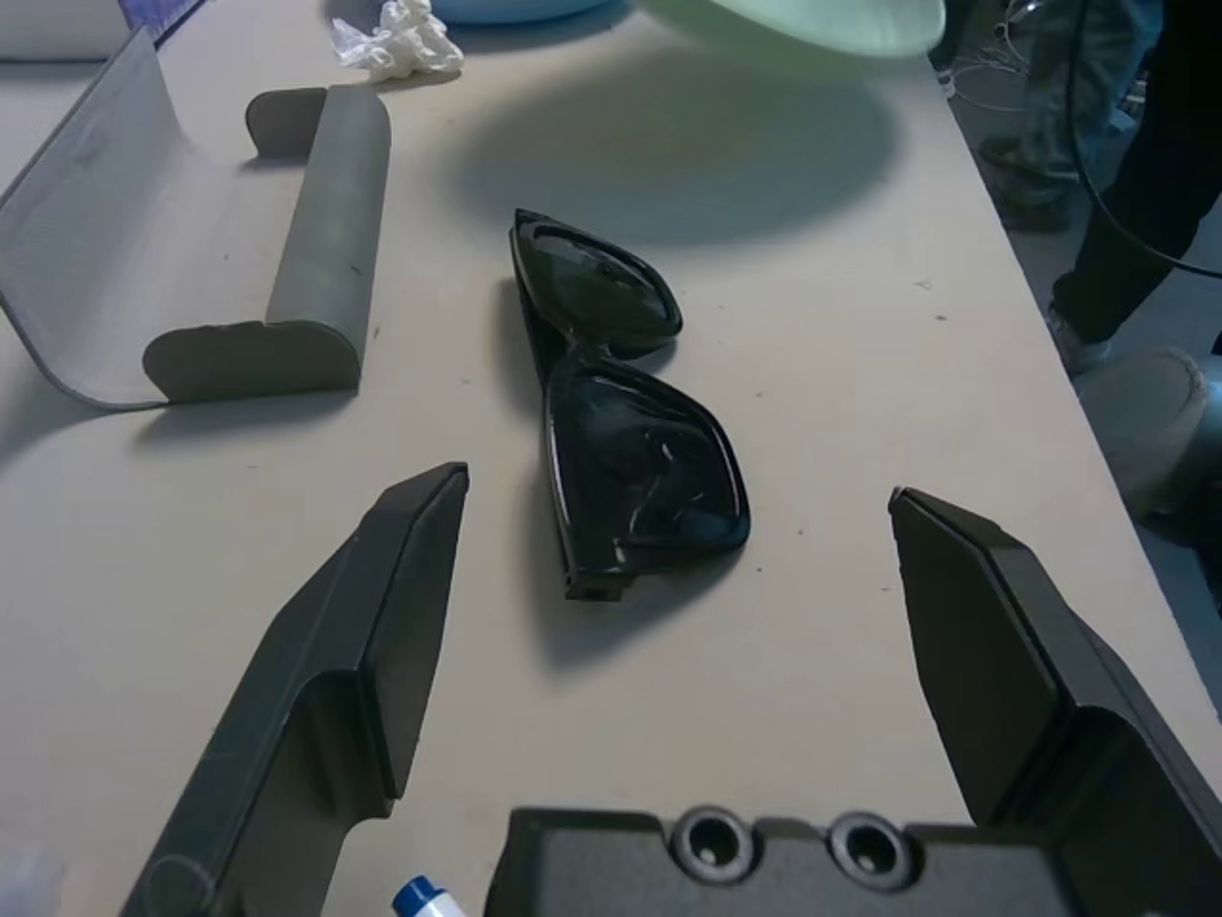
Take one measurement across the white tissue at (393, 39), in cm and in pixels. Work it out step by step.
True size ≈ 6.1 cm
Edges: (335, 47), (445, 33)
Apparent size = √((445 − 335)² + (47 − 33)²) = 111 px
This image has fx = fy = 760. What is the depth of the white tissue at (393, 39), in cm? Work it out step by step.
Depth = focal length × true size / apparent size = 760 × 6.1 / 111 = 41.8 cm
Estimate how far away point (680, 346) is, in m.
0.267
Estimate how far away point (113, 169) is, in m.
0.284
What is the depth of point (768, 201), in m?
0.325
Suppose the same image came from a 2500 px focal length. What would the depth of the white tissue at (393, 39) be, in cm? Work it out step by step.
Depth = focal length × true size / apparent size = 2500 × 6.1 / 111 = 137.4 cm
